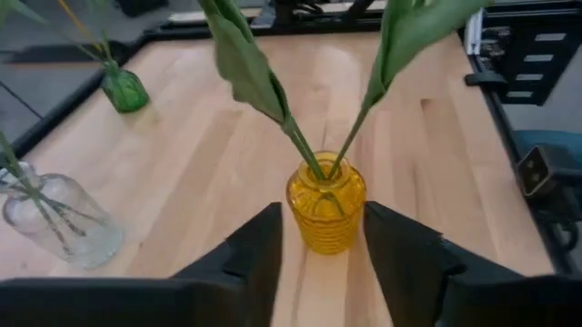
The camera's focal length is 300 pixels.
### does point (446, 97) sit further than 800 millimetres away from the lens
No.

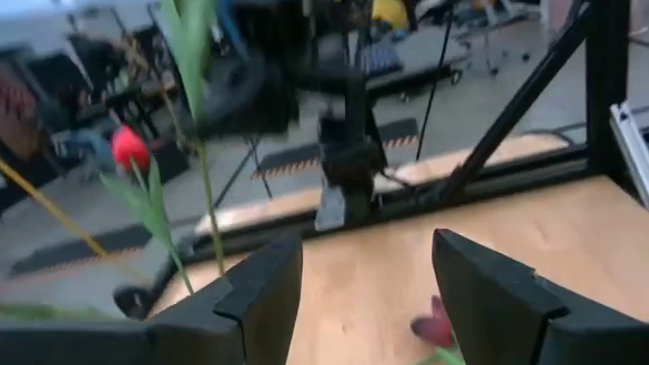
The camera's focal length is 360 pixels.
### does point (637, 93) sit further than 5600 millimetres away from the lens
No.

